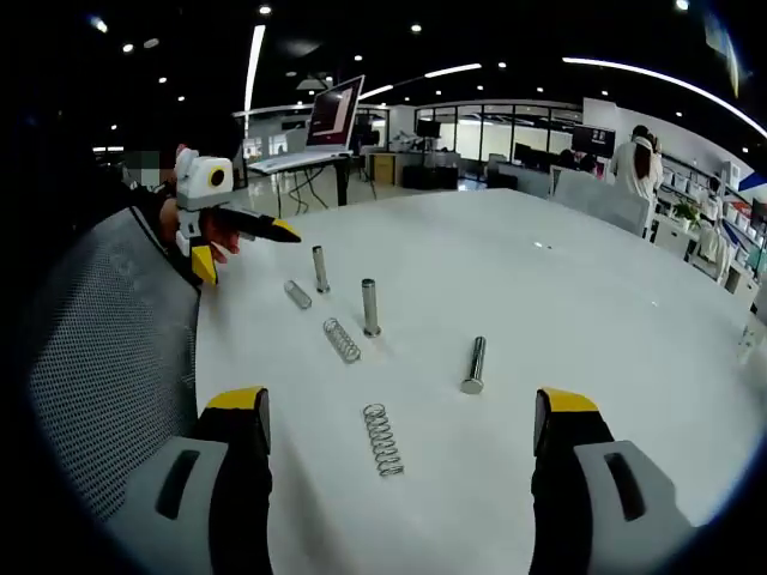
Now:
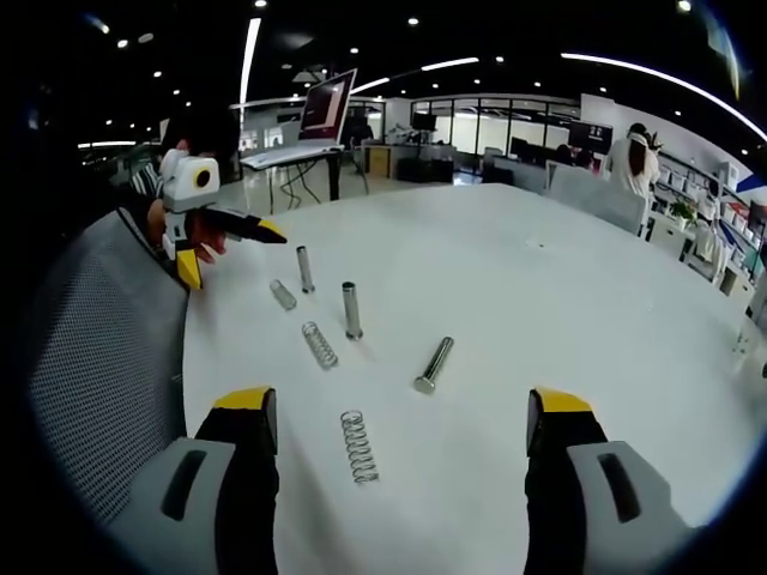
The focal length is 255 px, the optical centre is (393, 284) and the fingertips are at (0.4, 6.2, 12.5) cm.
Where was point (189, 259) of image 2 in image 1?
[205, 255]
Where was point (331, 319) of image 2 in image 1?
[348, 317]
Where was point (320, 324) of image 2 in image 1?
[341, 320]
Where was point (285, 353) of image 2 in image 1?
[301, 351]
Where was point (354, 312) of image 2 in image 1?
[372, 309]
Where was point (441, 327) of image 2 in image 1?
[459, 327]
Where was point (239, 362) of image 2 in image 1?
[253, 360]
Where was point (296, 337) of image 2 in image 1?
[315, 333]
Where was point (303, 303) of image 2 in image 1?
[318, 303]
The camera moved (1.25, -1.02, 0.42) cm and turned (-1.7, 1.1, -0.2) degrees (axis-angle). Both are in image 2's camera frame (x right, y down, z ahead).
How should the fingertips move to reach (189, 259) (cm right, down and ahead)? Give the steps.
In image 1: (205, 255)
Lens distortion: large, but it has little effect on this depth
Without the rotation = (205, 255) rotated by (1.7, -1.1, 0.2) degrees = (197, 246)
Parallax in y = 246 − 259 = -13 px
Pixels from centre = 246 − 284 = -38 px
Depth = (focal length × move down − pixels from centre × move ahead) ÷ parallax = (255 × (-1.02) − (-38) × 0.42) ÷ (-13) = (-260.1 − (-15.96)) ÷ (-13) = -244.14 ÷ (-13) = 18.8 cm
Right of the camera ≈ -19.7 cm
Down from the camera ≈ -2.4 cm
Offset = (right, down, depth) − fingertips = (-19.7, -2.4, 18.8) − (0.4, 6.2, 12.5) = (-20.1, -8.6, 6.3) cm
Would closing now pinch that exact spot? no
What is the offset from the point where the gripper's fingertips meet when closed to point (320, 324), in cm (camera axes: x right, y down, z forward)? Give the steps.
In image 1: (341, 320)
Lens distortion: too large to triangulate
Depth ≈ 25.6 cm
Right of the camera ≈ -7.6 cm
Down from the camera ≈ 4.2 cm
Offset = (right, down, depth) − fingertips = (-7.6, 4.2, 25.6) − (0.4, 6.2, 12.5) = (-8.0, -2.0, 13.1) cm
Would closing now pinch that exact spot? no
